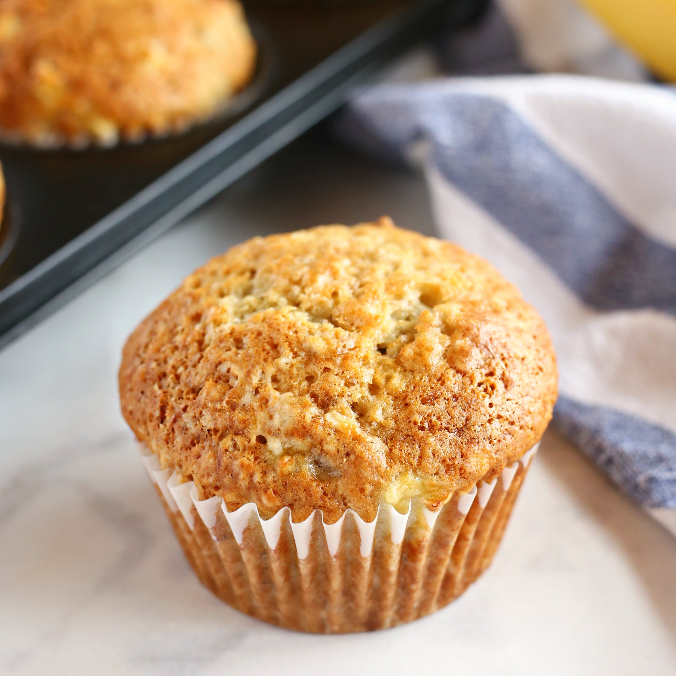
- Camera distance of the white pleated paper liner near (340, 553)? Report lengths in cm.
= 20.1
- In terms of depth, which comes first from the camera: pixel (568, 490) or pixel (235, 540)?
= pixel (235, 540)
- how far apart the white pleated paper liner near (340, 553) and pixel (568, 490)
Report lengths in cm.
= 6.2
- What's the distance from my viewpoint to pixel (20, 310)? Report lengths in cm.
= 24.7
- Report the depth value at pixel (488, 565). Report lengths in cm.
= 22.6
- Using depth, how far is pixel (235, 540) from pixel (20, 310)? Report lengths in cm.
= 7.7
